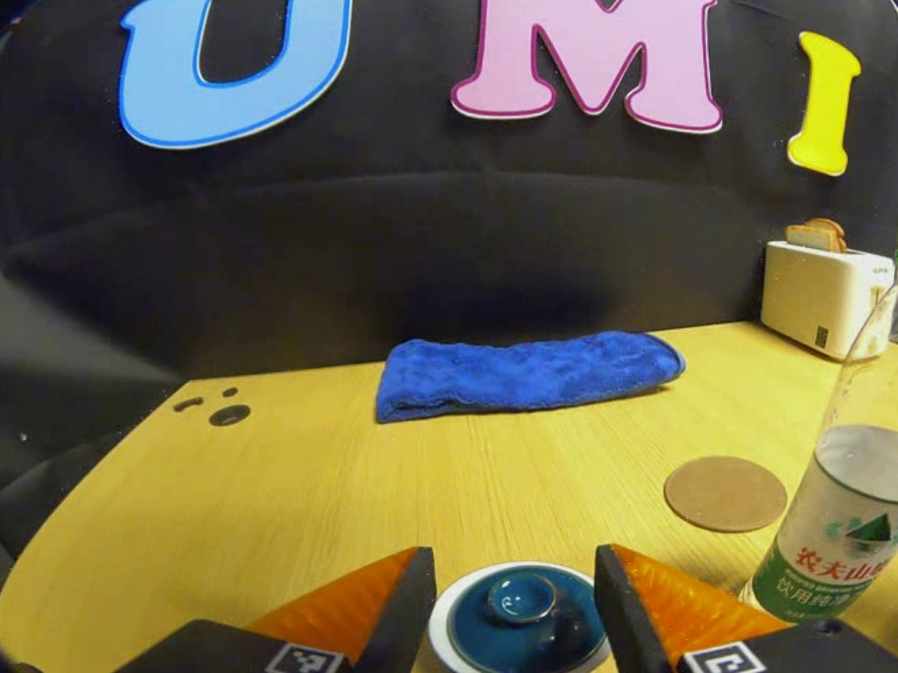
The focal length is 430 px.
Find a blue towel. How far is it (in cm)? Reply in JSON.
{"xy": [523, 372], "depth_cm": 51.4}
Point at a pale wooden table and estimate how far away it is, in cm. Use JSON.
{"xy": [339, 496], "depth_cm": 31.3}
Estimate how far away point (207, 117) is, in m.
0.325
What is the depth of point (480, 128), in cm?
43.1
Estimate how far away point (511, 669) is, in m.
0.122
